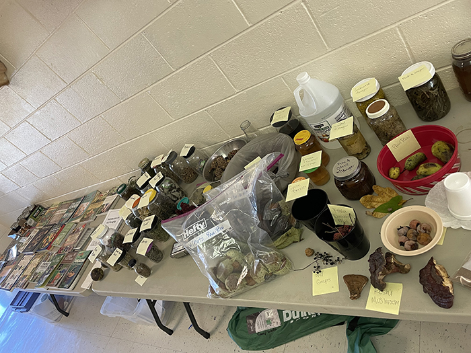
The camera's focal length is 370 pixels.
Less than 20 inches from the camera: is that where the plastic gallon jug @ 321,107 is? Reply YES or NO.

NO

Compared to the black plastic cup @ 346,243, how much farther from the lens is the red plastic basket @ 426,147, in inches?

5.9 inches

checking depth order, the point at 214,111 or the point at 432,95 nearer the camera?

The point at 432,95

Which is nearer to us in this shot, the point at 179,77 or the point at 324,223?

The point at 324,223

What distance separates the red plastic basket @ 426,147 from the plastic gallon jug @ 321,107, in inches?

12.4 inches

